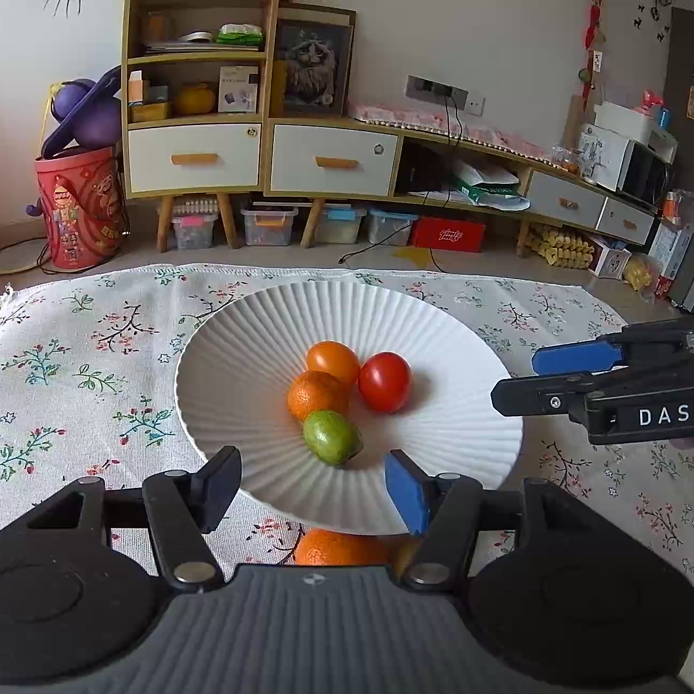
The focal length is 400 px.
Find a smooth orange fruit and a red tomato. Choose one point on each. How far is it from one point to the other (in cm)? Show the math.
Smooth orange fruit: pixel (332, 360), depth ≈ 25.6 cm
Red tomato: pixel (384, 380), depth ≈ 24.4 cm
Offset across the image ≈ 3.4 cm
Depth offset = 25.6 - 24.4 = 1.2 cm
Straight-line distance = √(offset across the image² + depth offset²) = √(3.4² + 1.2²) = 3.6 cm
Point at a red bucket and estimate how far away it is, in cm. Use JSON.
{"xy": [79, 205], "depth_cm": 90.4}
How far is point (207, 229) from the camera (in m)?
1.109
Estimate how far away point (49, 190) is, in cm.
85.4
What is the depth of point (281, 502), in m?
0.166
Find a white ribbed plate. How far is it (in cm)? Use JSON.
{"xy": [239, 373], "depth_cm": 24.9}
